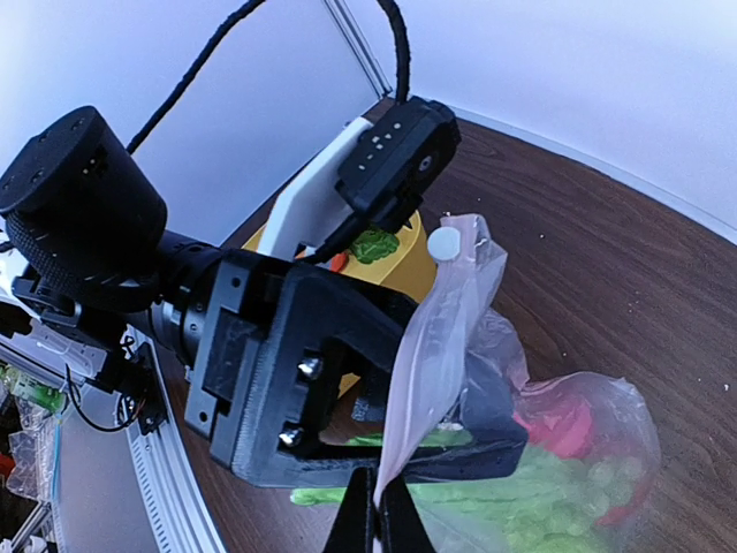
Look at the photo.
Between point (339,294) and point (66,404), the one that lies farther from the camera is point (66,404).
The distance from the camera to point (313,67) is 731 mm.
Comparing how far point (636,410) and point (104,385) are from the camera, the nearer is point (636,410).
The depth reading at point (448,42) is 546 mm.
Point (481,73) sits 545 mm from the camera.
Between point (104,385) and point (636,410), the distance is 721 mm.
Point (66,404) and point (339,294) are 1030 mm apart.
